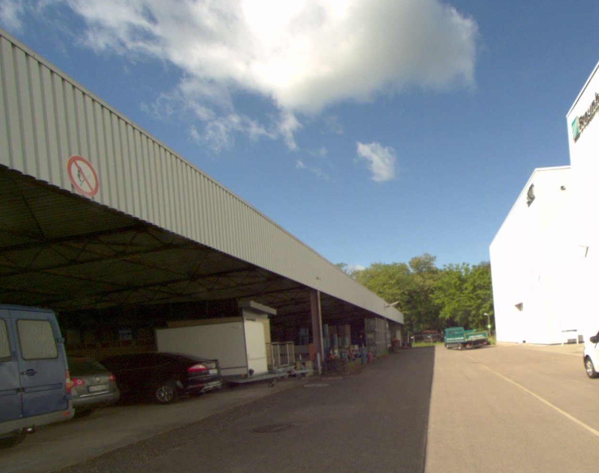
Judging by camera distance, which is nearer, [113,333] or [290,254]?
[290,254]

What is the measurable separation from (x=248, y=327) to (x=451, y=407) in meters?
8.32

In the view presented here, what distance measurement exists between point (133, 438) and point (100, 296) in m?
15.7

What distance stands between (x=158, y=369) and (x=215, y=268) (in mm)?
8725

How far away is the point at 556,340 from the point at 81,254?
3051cm

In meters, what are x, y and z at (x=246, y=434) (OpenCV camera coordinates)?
(-0.99, 3.65, 8.14)

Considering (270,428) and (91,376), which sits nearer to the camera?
(270,428)

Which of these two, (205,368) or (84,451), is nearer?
(84,451)

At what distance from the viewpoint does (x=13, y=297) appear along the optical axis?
74.2 ft

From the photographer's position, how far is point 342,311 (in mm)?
50078

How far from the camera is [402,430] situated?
6.91m

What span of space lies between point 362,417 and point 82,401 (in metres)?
6.00

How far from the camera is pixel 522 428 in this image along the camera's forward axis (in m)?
6.31

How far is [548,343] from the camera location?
30.7 meters

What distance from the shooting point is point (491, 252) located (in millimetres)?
61082

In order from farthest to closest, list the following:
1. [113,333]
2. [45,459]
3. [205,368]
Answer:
[113,333]
[205,368]
[45,459]

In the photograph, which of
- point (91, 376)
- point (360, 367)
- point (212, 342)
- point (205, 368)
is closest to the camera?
point (91, 376)

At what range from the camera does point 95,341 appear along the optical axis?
2104 cm

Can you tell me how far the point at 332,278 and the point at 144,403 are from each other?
1186 cm

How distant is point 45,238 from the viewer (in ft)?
49.9

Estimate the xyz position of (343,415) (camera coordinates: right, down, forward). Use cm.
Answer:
(91, 385, 916)

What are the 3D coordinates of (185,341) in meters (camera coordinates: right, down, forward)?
(-3.64, 3.57, 15.81)

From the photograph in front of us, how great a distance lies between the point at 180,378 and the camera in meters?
13.2
